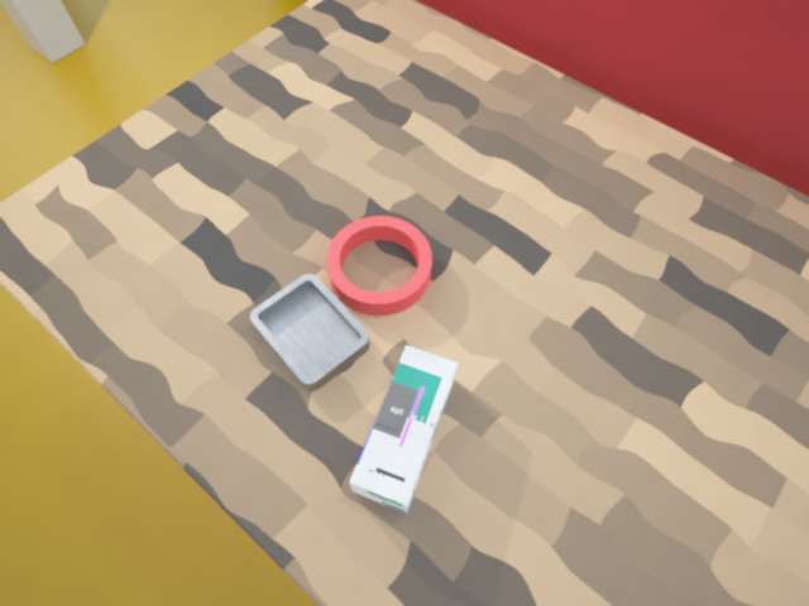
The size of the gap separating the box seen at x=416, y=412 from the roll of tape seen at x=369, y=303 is 52 mm.
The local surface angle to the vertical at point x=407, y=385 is 90 deg.
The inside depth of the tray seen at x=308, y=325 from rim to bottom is 12 mm.
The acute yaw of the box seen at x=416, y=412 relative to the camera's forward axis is 20 deg.
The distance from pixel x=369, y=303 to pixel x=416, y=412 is 115 mm.
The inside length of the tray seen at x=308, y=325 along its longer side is 80 mm.
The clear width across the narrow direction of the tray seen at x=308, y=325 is 59 mm.
